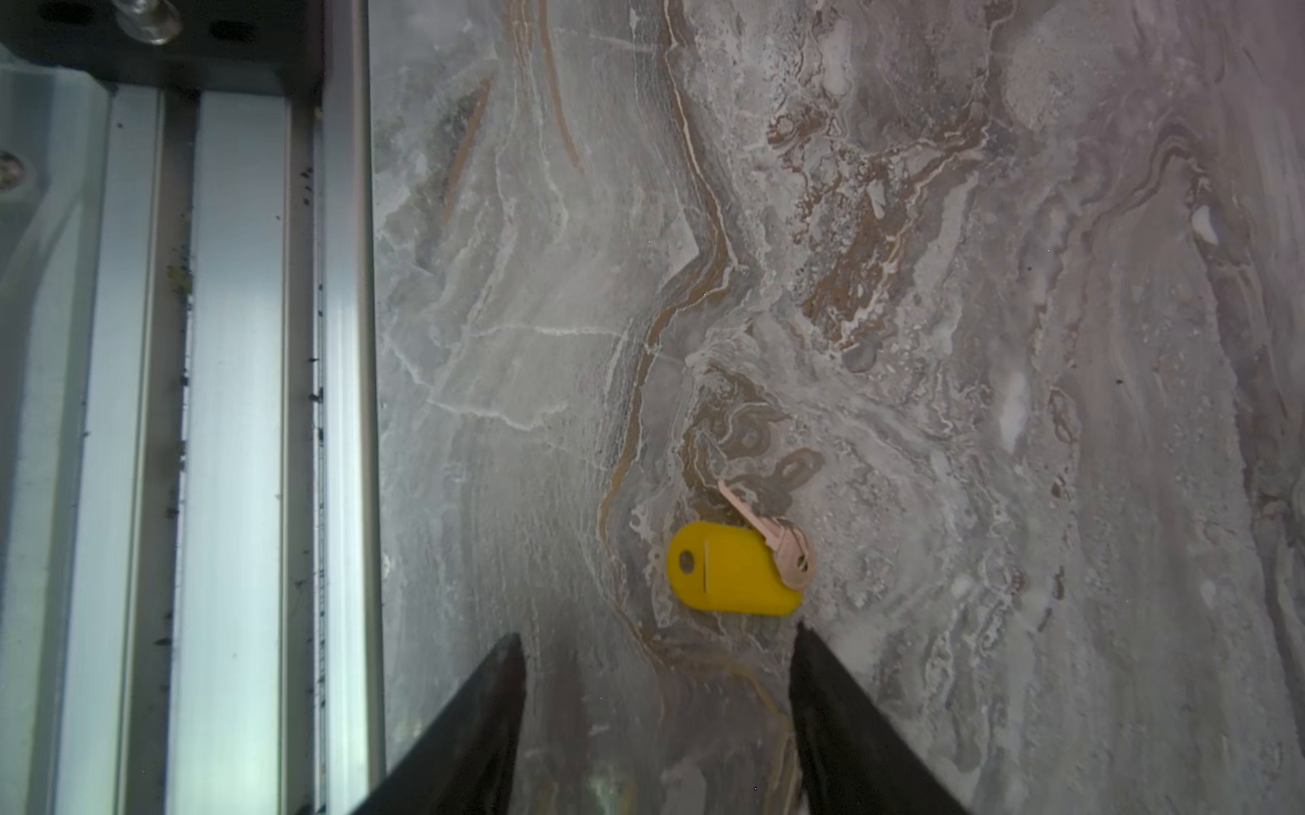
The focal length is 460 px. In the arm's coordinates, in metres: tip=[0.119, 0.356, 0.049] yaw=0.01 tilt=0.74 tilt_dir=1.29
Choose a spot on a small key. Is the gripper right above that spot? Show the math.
Small key: at (779, 545)
Where the gripper would land: (616, 619)
Offset right in the image: about 0.048 m
Offset up in the image: about 0.019 m
Image right, in the arm's axes = (cos(yaw), sin(yaw)) = (cos(0.01), sin(0.01)) = (1.000, 0.010)
Image up, in the arm's axes = (-sin(yaw), cos(yaw)) = (-0.010, 1.000)
Move = offset right * image right + offset up * image up = 0.048 * (1.000, 0.010) + 0.019 * (-0.010, 1.000) = (0.048, 0.019) m
New position = tip + move = (0.119, 0.356) + (0.048, 0.019) = (0.167, 0.375) m
Length of the move = sqrt(0.048^2 + 0.019^2) = 0.052 m
Lined up (within 0.02 m)? 0.052 >= 0.02, so no
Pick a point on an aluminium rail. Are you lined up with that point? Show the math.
Aluminium rail: at (239, 422)
Where the gripper would land: (616, 619)
Offset right in the image: about -0.099 m
Offset up in the image: about 0.049 m
Image right, in the arm's axes = (cos(yaw), sin(yaw)) = (cos(0.01), sin(0.01)) = (1.000, 0.010)
Image up, in the arm's axes = (-sin(yaw), cos(yaw)) = (-0.010, 1.000)
Move = offset right * image right + offset up * image up = -0.099 * (1.000, 0.010) + 0.049 * (-0.010, 1.000) = (-0.099, 0.048) m
New position = tip + move = (0.119, 0.356) + (-0.099, 0.048) = (0.020, 0.404) m
Length of the move = sqrt((-0.099)^2 + 0.048^2) = 0.110 m
Lined up (within 0.02 m)? 0.110 >= 0.02, so no
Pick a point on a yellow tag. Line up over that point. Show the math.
Yellow tag: at (732, 572)
Where the gripper would land: (616, 619)
Offset right in the image: about 0.031 m
Offset up in the image: about 0.013 m
Image right, in the arm's axes = (cos(yaw), sin(yaw)) = (cos(0.01), sin(0.01)) = (1.000, 0.010)
Image up, in the arm's axes = (-sin(yaw), cos(yaw)) = (-0.010, 1.000)
Move = offset right * image right + offset up * image up = 0.031 * (1.000, 0.010) + 0.013 * (-0.010, 1.000) = (0.031, 0.013) m
New position = tip + move = (0.119, 0.356) + (0.031, 0.013) = (0.150, 0.369) m
Length of the move = sqrt(0.031^2 + 0.013^2) = 0.034 m
Lined up before the move (within 0.02 m)? 0.034 >= 0.02, so no
